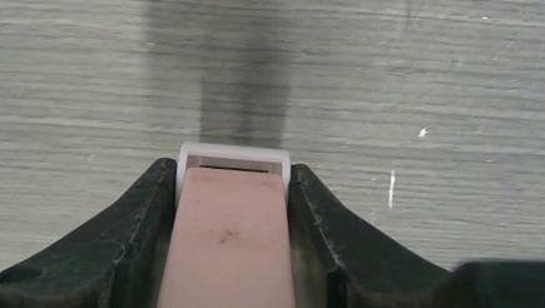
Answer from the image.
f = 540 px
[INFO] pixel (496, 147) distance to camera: 0.187 meters
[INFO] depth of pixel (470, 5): 0.159 meters
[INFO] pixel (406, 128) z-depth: 0.182 meters
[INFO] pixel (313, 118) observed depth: 0.180 meters
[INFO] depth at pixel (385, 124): 0.181 meters
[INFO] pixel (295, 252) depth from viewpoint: 0.125 meters
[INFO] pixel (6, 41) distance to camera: 0.163 meters
